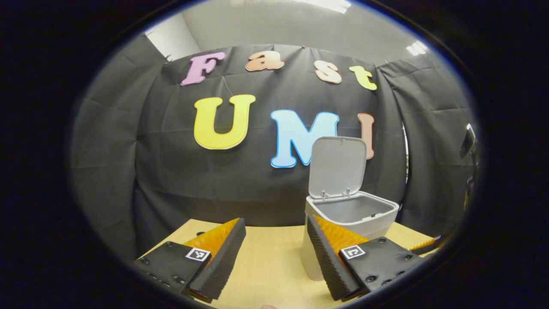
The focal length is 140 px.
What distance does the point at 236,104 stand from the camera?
66.4cm

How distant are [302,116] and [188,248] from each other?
74.1 cm

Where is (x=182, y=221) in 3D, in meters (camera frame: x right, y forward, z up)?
(-0.591, 0.663, -0.460)

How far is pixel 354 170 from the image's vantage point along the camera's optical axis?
0.419 m

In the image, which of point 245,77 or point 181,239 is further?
point 245,77

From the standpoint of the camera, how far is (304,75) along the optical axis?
2.240ft

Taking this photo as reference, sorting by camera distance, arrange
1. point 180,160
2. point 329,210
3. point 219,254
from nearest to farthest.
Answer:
point 219,254 < point 329,210 < point 180,160

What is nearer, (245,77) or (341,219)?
(341,219)

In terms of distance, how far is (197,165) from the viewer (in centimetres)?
65.8

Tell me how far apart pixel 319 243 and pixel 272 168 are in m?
0.605

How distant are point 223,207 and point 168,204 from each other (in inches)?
15.97

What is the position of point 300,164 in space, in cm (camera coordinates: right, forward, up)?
(14.1, 70.2, -3.3)

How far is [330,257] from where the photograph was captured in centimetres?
6.2

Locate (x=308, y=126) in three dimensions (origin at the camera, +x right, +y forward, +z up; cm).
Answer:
(18.7, 69.9, 19.5)

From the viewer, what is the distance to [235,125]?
668mm

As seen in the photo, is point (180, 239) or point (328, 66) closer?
point (180, 239)

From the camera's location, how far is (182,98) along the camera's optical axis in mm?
639

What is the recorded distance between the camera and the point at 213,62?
0.652 meters

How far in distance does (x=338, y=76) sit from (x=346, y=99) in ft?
0.704

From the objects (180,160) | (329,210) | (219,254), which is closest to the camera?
(219,254)

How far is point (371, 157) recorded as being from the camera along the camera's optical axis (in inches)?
29.07

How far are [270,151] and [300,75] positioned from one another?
22.18 inches

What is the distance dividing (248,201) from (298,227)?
325 mm
